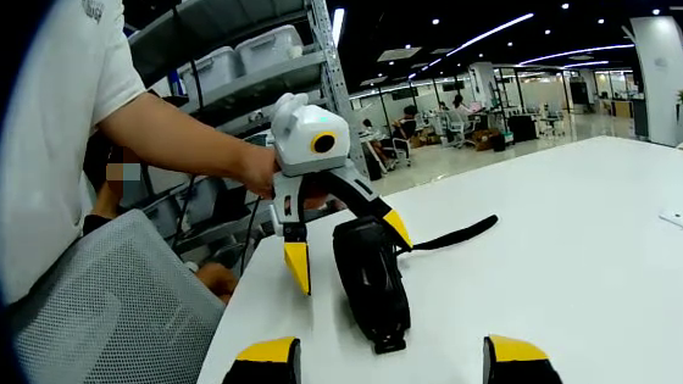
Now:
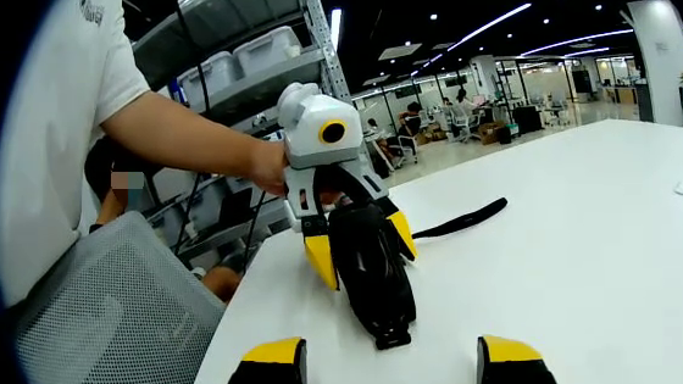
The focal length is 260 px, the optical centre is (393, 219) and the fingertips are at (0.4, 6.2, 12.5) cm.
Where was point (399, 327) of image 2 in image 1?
[395, 334]
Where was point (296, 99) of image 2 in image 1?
[289, 110]
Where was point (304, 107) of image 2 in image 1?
[296, 118]
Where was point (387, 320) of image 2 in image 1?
[384, 327]
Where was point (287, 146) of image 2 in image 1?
[278, 154]
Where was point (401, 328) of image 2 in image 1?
[397, 335]
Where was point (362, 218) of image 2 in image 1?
[367, 236]
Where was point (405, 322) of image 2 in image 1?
[401, 330]
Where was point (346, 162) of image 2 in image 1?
[336, 169]
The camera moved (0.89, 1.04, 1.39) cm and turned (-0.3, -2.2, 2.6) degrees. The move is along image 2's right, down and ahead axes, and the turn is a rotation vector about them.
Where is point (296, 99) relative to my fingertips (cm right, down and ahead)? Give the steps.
Match in image 1: (289, 110)
Lens distortion: too large to triangulate
Depth by eye ≈ 21.9 cm
Right of the camera ≈ -9.3 cm
Down from the camera ≈ -11.6 cm
From the fingertips = (right, down, depth) - fingertips = (-9.3, -11.6, 21.9) - (0.4, 6.2, 12.5) = (-9.7, -17.8, 9.4) cm
Would closing now pinch that exact spot? no
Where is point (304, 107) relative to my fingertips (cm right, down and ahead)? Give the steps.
Match in image 1: (296, 118)
Lens distortion: too large to triangulate
Depth by eye ≈ 21.8 cm
Right of the camera ≈ -8.3 cm
Down from the camera ≈ -10.5 cm
From the fingertips = (right, down, depth) - fingertips = (-8.3, -10.5, 21.8) - (0.4, 6.2, 12.5) = (-8.7, -16.7, 9.3) cm
Would closing now pinch that exact spot? no
